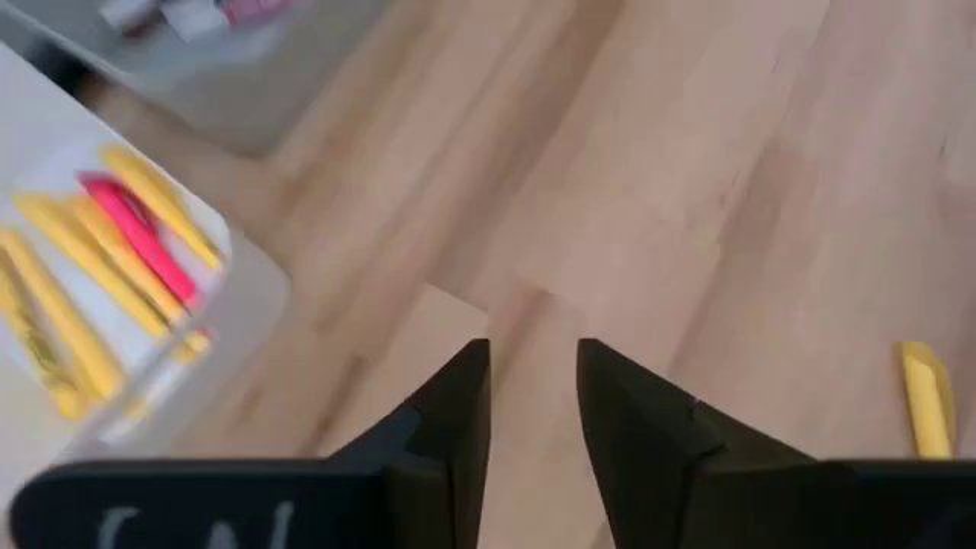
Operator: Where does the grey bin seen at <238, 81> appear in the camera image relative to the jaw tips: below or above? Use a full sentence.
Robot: The grey bin seen at <238, 81> appears above the jaw tips in the camera image.
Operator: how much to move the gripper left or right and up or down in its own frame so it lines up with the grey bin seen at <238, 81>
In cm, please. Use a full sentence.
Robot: The sideways and vertical offset from the gripper's axis to the grey bin seen at <238, 81> is 13.5 cm left and 6.4 cm up.
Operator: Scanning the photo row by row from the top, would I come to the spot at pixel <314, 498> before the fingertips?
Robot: No.
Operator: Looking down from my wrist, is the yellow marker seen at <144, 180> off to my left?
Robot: yes
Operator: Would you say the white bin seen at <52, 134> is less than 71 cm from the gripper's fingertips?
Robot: yes
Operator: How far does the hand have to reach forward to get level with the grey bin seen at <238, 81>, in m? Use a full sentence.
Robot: Moving straight along its axis, the tool tip reaches the level of the grey bin seen at <238, 81> after 0.162 m.
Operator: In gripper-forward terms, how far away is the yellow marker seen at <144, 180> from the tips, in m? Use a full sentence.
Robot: Projected onto the approach axis, the distance from the fingertips to the yellow marker seen at <144, 180> comes to 0.172 m.
